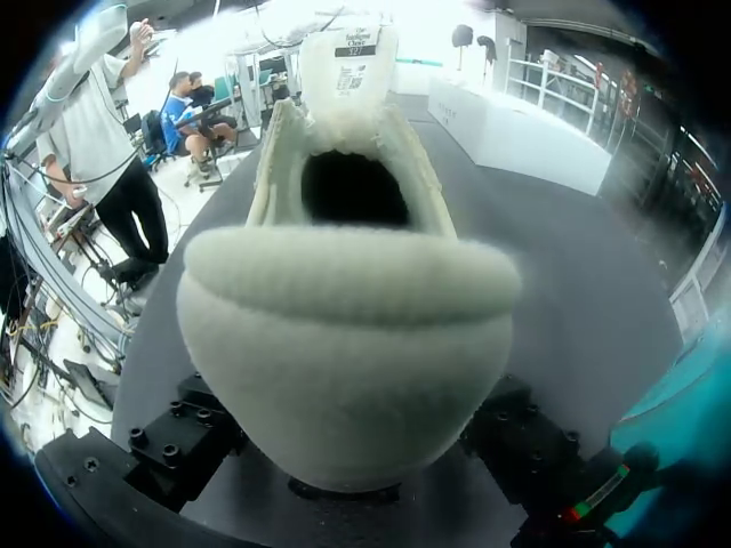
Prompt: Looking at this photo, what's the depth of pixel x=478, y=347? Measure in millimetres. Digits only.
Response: 44

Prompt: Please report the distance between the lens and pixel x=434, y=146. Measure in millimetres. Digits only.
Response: 333

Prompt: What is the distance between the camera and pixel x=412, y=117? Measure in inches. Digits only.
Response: 18.3

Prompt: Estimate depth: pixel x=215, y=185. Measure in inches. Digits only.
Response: 72.2

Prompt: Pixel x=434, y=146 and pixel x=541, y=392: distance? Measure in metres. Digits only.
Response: 0.360

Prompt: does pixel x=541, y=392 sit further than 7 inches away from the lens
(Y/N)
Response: N

